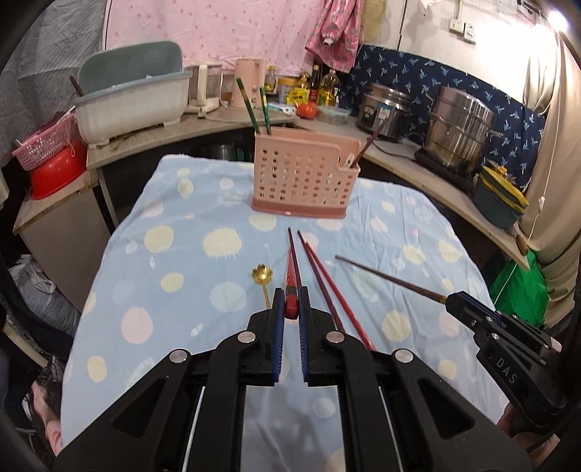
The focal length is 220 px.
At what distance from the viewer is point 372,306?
0.289m

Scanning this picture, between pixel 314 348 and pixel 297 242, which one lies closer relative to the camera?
pixel 314 348

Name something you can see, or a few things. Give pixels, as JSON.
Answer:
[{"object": "bright red chopstick", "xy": [291, 276]}]

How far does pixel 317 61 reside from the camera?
1.063 metres

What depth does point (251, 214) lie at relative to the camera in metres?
0.399

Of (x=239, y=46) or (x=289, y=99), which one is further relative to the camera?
(x=289, y=99)

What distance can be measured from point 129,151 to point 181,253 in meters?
0.391

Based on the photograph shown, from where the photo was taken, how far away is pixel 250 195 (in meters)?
0.444

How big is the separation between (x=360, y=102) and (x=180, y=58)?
42.79 inches

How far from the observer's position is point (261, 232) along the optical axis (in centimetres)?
36.9

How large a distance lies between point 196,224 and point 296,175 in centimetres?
18.7

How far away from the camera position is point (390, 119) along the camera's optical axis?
0.859m

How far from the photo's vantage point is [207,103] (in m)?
0.742

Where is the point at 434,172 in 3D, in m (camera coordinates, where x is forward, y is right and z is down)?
(0.733, 0.571, -0.253)

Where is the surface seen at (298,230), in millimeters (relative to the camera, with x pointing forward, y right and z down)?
(386, 12, -10)

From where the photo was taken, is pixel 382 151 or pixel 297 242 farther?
pixel 382 151

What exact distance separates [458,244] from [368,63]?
47.02 inches

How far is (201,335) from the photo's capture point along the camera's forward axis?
0.225m
